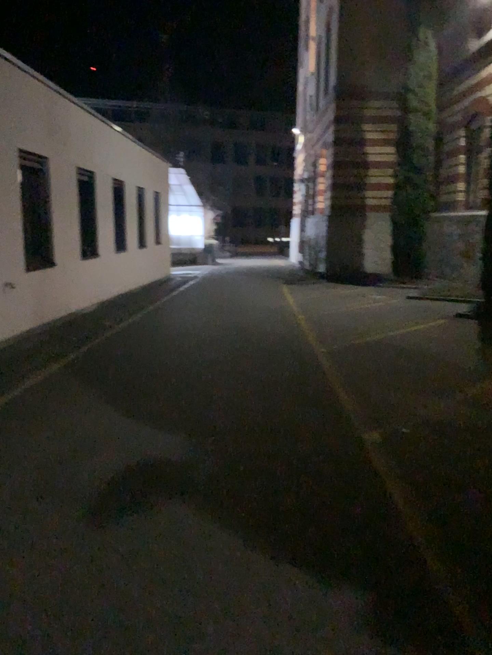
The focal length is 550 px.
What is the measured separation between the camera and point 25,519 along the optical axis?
3043 mm

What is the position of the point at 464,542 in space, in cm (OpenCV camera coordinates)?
(110, 112, 275)

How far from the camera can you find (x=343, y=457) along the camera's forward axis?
3840 mm

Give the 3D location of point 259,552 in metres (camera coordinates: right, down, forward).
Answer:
(0.07, 1.13, 2.67)

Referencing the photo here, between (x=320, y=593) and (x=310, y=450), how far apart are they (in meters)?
1.67

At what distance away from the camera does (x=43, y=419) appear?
4.80m

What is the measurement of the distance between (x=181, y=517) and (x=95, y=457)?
44.6 inches

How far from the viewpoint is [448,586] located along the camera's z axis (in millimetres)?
2408

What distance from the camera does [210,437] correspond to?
4289 mm

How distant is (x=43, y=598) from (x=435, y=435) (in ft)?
10.1

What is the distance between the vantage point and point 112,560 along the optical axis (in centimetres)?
261

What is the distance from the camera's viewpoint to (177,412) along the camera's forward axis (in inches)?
193

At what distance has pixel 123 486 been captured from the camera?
3.43 metres

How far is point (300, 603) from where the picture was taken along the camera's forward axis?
7.50ft

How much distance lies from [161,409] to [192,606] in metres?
2.78

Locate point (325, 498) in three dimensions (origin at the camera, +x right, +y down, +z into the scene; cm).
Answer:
(48, 106, 324)
